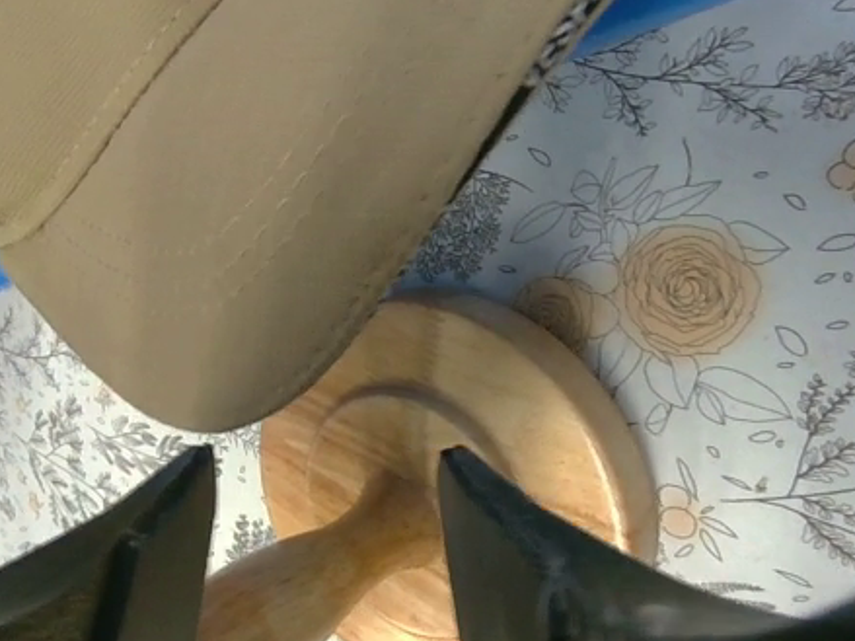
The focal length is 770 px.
forward gripper travel left to the wooden stand @ (565, 439) (centimetres): 5.0
the wooden stand @ (565, 439) left-right offset from the jaws (centimetres): 7.2 to the right
